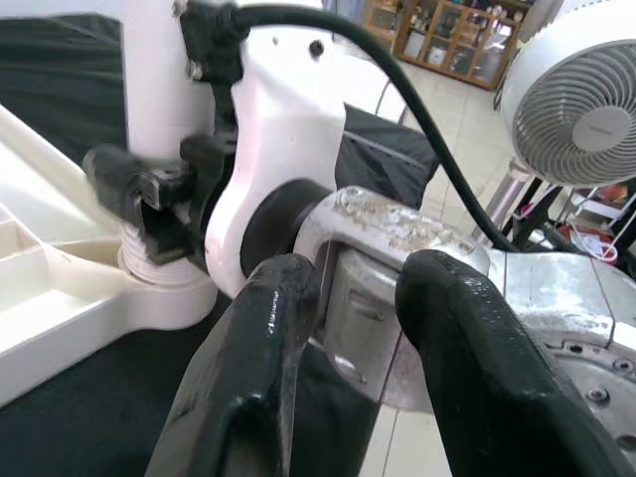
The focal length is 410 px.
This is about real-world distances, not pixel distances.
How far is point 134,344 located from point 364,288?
0.162m

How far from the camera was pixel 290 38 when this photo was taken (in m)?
0.142

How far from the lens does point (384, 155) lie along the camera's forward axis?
49.0 cm

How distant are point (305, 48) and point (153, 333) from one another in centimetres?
17.3

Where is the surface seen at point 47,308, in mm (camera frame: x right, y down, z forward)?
(-140, 36, 203)

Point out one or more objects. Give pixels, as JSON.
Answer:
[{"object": "white fan", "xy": [582, 89]}]

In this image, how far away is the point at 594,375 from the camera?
10.9 cm

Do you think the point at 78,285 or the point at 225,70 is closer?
the point at 225,70

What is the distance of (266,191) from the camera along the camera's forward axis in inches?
5.80

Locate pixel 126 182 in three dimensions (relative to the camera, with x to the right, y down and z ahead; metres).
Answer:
(-0.077, -0.022, 0.157)

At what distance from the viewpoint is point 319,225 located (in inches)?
4.99

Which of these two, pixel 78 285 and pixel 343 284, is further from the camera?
pixel 78 285

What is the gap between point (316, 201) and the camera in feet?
0.483

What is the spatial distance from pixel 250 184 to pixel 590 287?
11.2 centimetres

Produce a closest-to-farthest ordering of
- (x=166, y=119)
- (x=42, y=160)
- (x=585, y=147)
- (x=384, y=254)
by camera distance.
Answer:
(x=384, y=254) < (x=166, y=119) < (x=42, y=160) < (x=585, y=147)

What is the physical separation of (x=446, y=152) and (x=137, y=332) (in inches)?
7.42

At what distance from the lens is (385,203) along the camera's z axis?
5.17 inches

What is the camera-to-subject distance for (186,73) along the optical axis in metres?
0.149
